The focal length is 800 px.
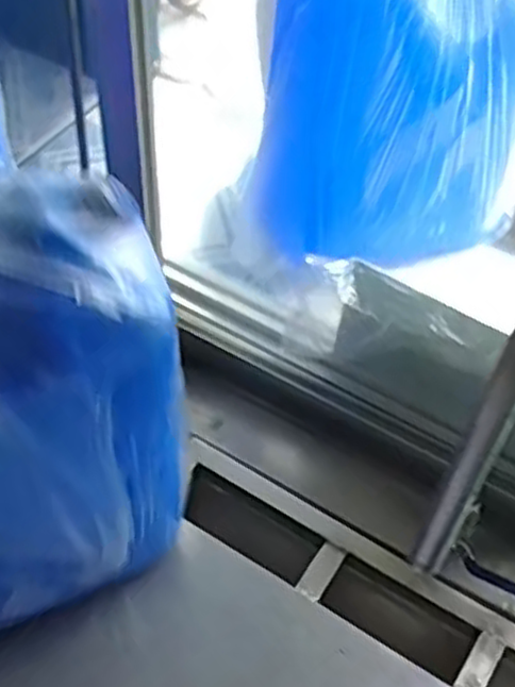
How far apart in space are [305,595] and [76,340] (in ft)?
1.335

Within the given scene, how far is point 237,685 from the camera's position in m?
0.704

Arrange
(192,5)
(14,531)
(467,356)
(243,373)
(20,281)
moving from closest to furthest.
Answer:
(20,281) < (14,531) < (467,356) < (243,373) < (192,5)

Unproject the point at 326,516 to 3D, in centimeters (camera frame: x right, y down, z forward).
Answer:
(7.0, 17.9, 81.1)

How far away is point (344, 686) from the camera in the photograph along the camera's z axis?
706 mm

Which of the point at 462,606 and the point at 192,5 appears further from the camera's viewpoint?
the point at 192,5

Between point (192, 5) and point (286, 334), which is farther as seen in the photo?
point (192, 5)

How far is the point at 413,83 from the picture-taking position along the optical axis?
32.69 inches

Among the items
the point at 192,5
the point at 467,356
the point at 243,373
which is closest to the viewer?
the point at 467,356

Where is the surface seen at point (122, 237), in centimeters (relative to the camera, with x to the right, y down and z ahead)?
(-8.2, -6.3, 48.7)

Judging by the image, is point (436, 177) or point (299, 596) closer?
point (299, 596)

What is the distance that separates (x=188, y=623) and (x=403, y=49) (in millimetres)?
587

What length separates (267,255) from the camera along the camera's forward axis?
0.993m

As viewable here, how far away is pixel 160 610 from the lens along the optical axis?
0.737 m

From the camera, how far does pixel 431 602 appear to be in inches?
30.27

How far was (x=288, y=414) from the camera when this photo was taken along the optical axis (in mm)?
884

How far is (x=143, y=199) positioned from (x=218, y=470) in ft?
0.941

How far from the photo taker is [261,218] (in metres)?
0.973

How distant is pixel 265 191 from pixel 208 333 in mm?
204

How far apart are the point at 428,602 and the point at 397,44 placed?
1.764ft

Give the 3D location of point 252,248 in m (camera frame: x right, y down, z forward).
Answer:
(-0.007, -0.114, 0.992)

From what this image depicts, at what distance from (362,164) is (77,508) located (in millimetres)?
483

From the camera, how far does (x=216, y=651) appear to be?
0.720 metres
